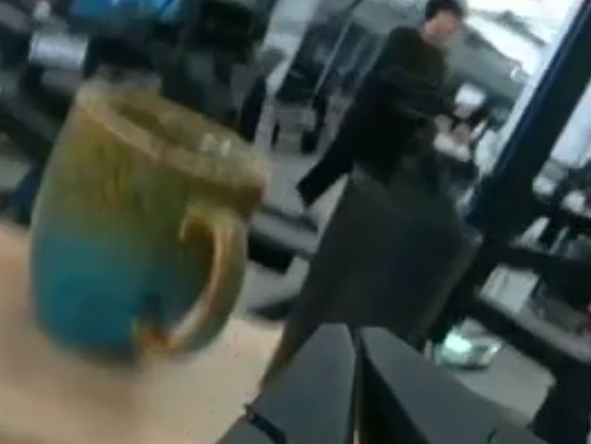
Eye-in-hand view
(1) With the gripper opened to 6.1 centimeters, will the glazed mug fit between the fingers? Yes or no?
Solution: No.
